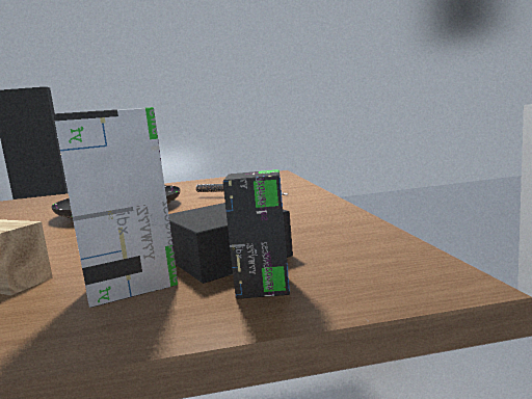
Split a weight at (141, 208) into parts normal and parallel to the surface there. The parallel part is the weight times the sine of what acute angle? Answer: 90°.
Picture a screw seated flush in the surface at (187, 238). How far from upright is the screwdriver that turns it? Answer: 90°.
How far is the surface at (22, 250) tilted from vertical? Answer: 0°.
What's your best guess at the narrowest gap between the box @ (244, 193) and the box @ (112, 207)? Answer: 5.5 centimeters.
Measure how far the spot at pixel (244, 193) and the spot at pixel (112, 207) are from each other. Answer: 11.2 centimeters.
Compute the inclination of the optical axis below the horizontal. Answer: 11°.
